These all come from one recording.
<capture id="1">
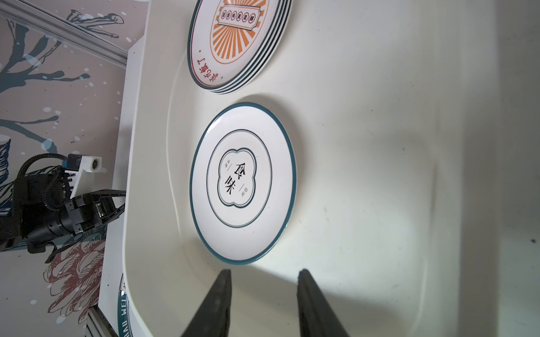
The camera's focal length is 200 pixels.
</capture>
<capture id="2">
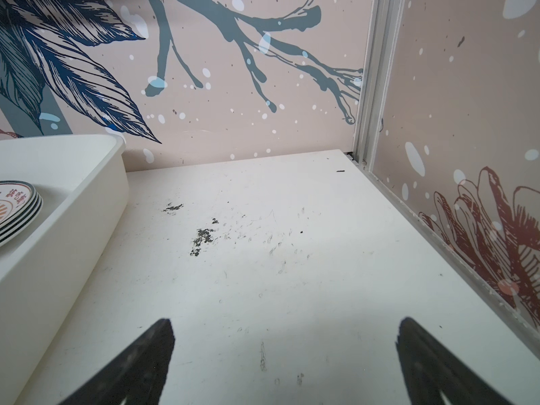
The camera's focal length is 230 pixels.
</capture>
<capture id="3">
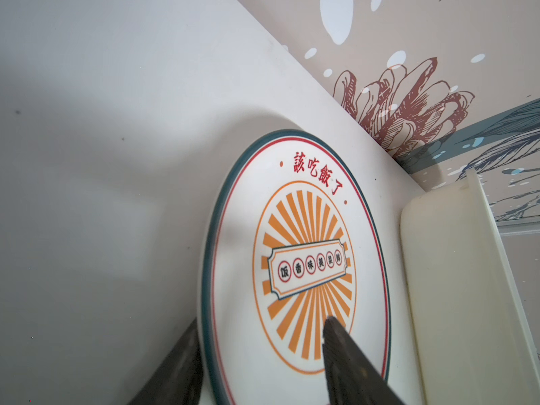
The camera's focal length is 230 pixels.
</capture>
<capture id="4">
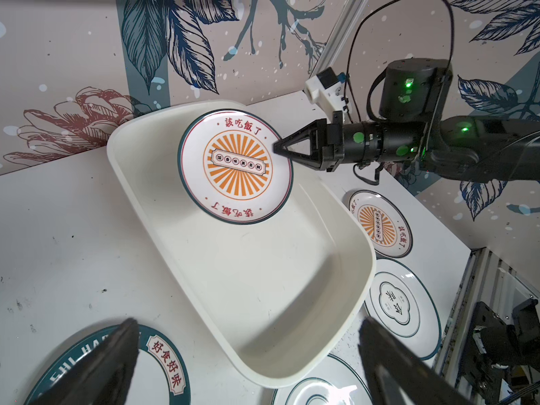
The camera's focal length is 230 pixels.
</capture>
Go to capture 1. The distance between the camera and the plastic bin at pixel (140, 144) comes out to 0.269 meters.
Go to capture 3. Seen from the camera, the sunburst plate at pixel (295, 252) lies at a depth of 0.140 meters.
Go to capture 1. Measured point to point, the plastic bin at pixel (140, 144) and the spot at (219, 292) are 0.260 meters apart.
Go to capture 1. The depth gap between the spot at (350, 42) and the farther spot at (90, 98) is 0.397 meters.
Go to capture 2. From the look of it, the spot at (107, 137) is 0.364 meters from the camera.
